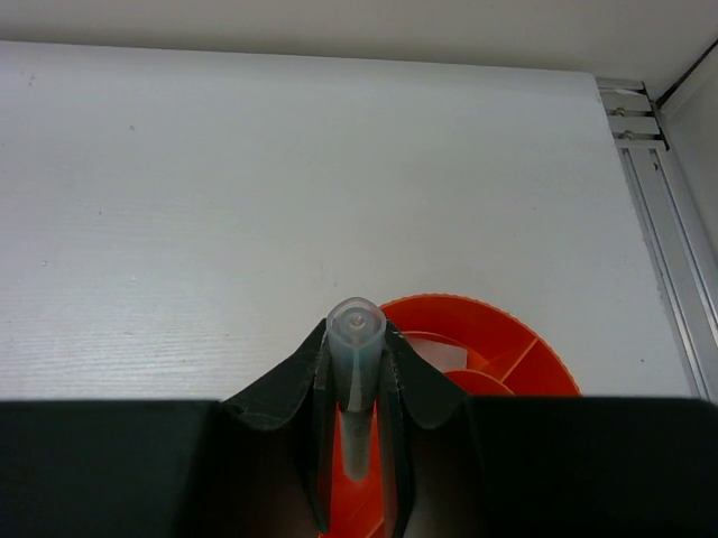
Can you tell if point (239,195) is closer to the camera than point (295,52)?
[A] No
[B] Yes
=> [B] Yes
Can you tell if point (95,285) is closer to the camera than point (470,40)?
[A] Yes
[B] No
=> [A] Yes
Can you tell if point (249,166) is closer to the camera than point (438,315)?
[A] No
[B] Yes
=> [A] No
What's the distance to point (636,344) from the camera position?
[A] 336mm
[B] 1434mm
[C] 694mm
=> [A] 336mm
distance point (295,52) and point (636,344)
[A] 811mm
[B] 190mm
[C] 393mm
=> [C] 393mm
Calculate the distance from point (438,315) to point (239,195).
[A] 138mm
[B] 194mm
=> [B] 194mm
